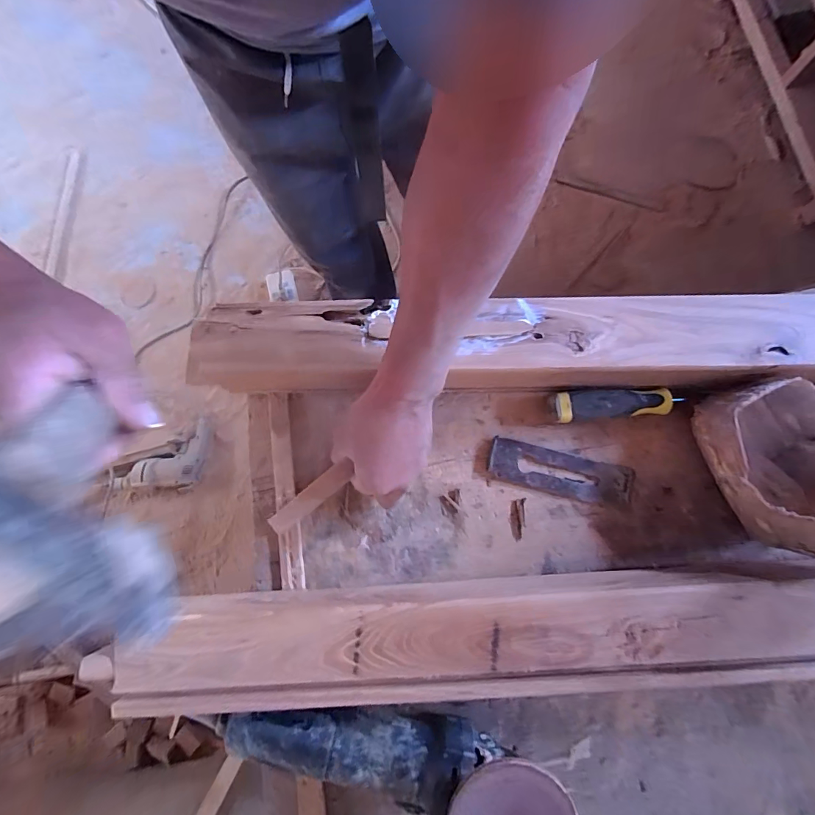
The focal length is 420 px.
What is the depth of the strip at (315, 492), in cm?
44.5
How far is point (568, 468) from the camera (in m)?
0.45
